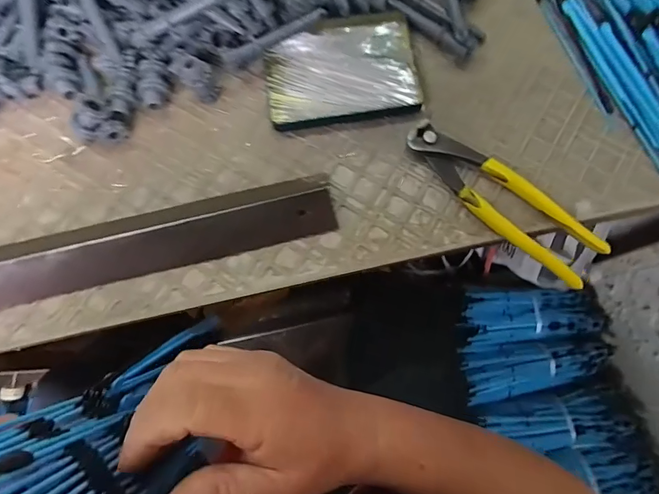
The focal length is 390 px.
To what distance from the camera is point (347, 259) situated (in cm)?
29.7

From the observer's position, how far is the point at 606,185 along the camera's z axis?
0.971 feet

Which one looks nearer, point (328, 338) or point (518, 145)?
point (518, 145)

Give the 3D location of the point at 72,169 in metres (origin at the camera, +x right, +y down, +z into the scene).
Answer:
(-0.209, -0.064, 0.327)

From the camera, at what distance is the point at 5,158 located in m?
0.34

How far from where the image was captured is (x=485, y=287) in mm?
919

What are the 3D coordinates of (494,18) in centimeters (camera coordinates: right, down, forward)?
(15.2, -21.0, 34.9)

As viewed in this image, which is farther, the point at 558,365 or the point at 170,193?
the point at 558,365

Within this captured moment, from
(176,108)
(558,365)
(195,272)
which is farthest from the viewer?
(558,365)

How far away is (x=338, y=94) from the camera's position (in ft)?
1.10

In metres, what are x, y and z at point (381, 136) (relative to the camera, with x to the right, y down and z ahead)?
(0.043, -0.091, 0.320)

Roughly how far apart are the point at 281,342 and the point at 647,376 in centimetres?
83.5

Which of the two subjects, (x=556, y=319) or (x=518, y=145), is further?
(x=556, y=319)

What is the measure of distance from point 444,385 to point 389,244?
65.9 cm

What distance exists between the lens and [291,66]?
33.9 cm

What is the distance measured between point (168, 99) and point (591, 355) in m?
0.95

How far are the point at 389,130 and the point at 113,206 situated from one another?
0.749ft

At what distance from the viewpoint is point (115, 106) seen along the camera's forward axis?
0.32 m

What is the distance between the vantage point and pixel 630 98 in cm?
30.4

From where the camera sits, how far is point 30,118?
1.118 feet

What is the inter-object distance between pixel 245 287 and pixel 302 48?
0.21 metres

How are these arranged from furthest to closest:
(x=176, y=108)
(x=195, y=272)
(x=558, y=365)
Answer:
1. (x=558, y=365)
2. (x=176, y=108)
3. (x=195, y=272)

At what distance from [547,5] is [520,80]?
0.08 m
